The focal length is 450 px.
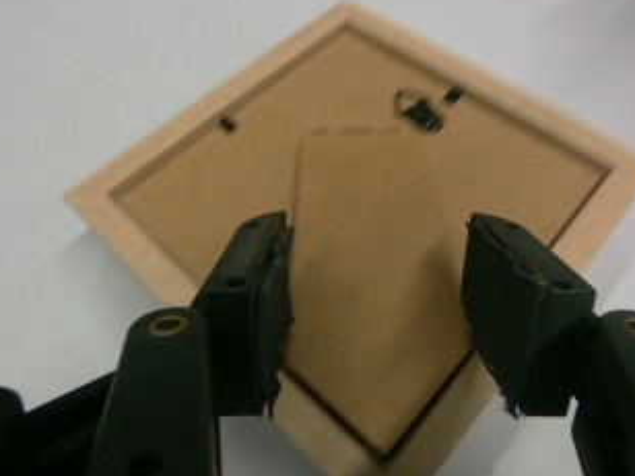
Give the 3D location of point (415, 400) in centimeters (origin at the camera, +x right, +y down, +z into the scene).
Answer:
(1.9, 3.2, 8.7)

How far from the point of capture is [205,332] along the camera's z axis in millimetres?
65

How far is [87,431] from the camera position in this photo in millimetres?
63

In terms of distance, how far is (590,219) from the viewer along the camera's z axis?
115 mm

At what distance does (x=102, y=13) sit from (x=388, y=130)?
0.574 feet

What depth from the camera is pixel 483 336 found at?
8.5 centimetres

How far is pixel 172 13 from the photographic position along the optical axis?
222 millimetres

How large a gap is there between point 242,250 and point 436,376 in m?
0.045

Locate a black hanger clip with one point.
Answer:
(421, 110)

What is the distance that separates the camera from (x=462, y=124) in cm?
13.8

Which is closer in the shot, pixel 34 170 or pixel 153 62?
pixel 34 170

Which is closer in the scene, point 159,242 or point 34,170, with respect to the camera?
point 159,242

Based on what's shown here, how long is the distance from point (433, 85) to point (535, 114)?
0.034 meters

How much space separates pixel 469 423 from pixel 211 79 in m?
0.170

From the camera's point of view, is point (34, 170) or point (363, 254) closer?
point (363, 254)

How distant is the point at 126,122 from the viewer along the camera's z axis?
7.39 inches

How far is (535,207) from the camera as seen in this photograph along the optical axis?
0.122 m

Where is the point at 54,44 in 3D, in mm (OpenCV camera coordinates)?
(-125, -92, 216)
